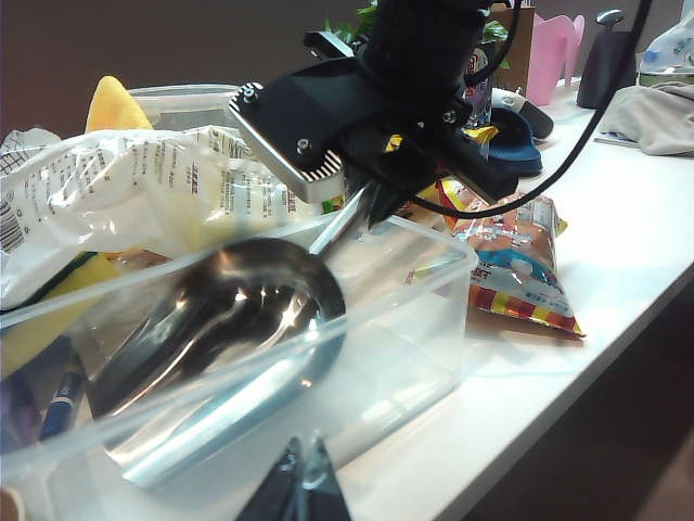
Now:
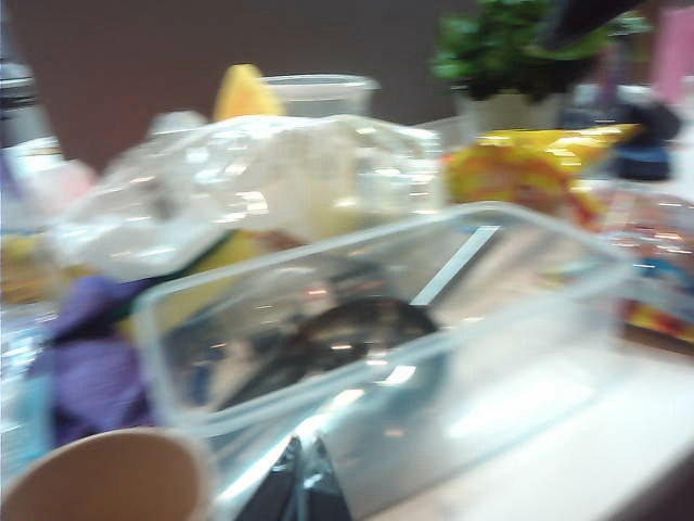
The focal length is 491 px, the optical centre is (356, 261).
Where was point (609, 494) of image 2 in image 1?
[469, 474]
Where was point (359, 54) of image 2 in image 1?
[245, 63]
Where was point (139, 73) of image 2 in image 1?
[0, 87]
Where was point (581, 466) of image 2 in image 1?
[445, 450]
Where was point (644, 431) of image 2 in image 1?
[502, 411]
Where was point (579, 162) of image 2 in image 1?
hidden
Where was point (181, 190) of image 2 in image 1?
[31, 212]
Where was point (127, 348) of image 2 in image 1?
out of view
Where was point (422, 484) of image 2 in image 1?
hidden
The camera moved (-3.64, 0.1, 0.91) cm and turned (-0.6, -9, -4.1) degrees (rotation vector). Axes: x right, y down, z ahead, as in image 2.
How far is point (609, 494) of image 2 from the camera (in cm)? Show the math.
Same point in image 1: (469, 474)
Lens distortion: small
Corrected for the turn = (469, 474) rotated by (0.6, 9, 4.1) degrees = (537, 489)
Disparity in x = 537 − 609 = -72 px
Pixels from centre = 537 − 356 = 181 px
Depth = (focal length × move right − pixels from centre × move ahead) / disparity = (491 × (-3.64) − 181 × 0.91) / (-72) = (-1787.24 − 164.71) / (-72) = -1951.95 / (-72) = 27.1 cm
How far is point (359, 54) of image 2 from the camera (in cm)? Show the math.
Same point in image 1: (245, 63)
Lens distortion: small
Corrected for the turn = (245, 63) rotated by (0.6, 9, 4.1) degrees = (338, 57)
Disparity in x = 338 − 359 = -21 px
Pixels from centre = 338 − 356 = -18 px
Depth = (focal length × move right − pixels from centre × move ahead) / disparity = (491 × (-3.64) − (-18) × 0.91) / (-21) = (-1787.24 − (-16.38)) / (-21) = -1770.86 / (-21) = 84.3 cm
